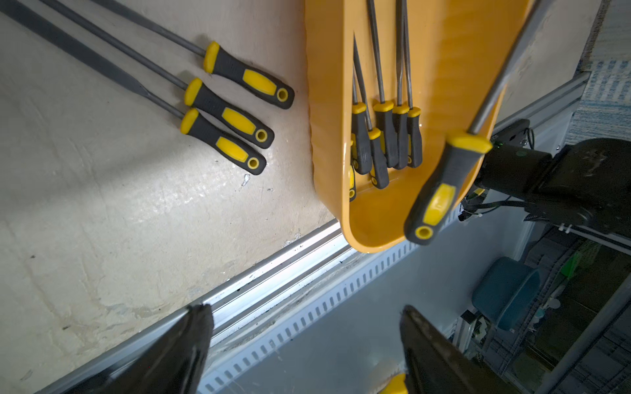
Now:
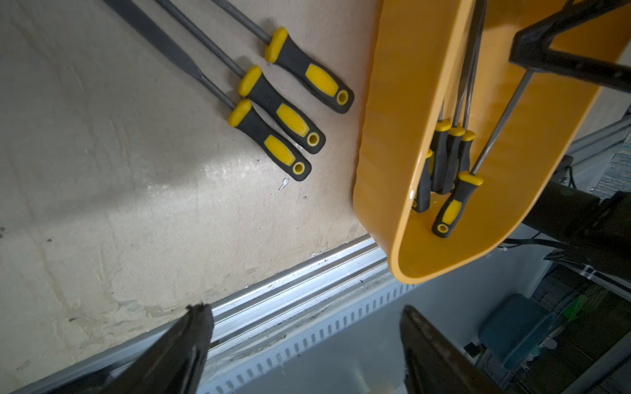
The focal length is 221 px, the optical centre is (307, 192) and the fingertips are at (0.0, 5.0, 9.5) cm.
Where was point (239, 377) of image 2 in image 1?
[236, 367]
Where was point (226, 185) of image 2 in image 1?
[190, 188]
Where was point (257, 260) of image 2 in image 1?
[234, 253]
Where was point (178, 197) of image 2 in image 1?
[147, 203]
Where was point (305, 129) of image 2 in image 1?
[252, 128]
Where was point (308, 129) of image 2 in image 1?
[255, 127]
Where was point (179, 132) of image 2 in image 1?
[137, 145]
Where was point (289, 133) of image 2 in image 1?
[238, 132]
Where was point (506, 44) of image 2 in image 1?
[436, 23]
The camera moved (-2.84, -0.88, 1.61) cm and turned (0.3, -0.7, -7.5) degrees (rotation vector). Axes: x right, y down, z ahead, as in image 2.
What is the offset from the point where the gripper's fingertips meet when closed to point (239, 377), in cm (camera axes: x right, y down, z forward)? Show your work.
In image 1: (236, 367)
Lens distortion: small, but non-square pixels can throw off triangulation
Depth ≈ 23.2 cm
Right of the camera ≈ -7.1 cm
Down from the camera ≈ 18.3 cm
From the fingertips = (right, down, depth) − fingertips = (-7.1, 18.3, 23.2) − (0.0, 5.0, 9.5) = (-7.1, 13.3, 13.7) cm
Between the fingers? no
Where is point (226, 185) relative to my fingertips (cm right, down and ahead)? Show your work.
In image 1: (190, 188)
Lens distortion: small
Corrected for the turn = (190, 188) rotated by (-0.3, 0.7, 7.5) degrees = (195, 174)
Disparity in x = 195 − 226 = -31 px
Pixels from centre = 195 − 307 = -112 px
Depth = (focal length × move right − pixels from centre × move ahead) ÷ disparity = (221 × (-2.84) − (-112) × 1.61) ÷ (-31) = (-627.64 − (-180.32)) ÷ (-31) = -447.32 ÷ (-31) = 14.4 cm
Right of the camera = (x − centre x) × depth ÷ focal length = (226 − 307) × 14.4 ÷ 221 = -5.3 cm
Down from the camera = (y − centre y) × depth ÷ focal length = (185 − 192) × 14.4 ÷ 221 = -0.5 cm
From the fingertips = (right, down, depth) − fingertips = (-5.3, -0.5, 14.4) − (0.0, 5.0, 9.5) = (-5.3, -5.5, 4.9) cm
Between the fingers? no
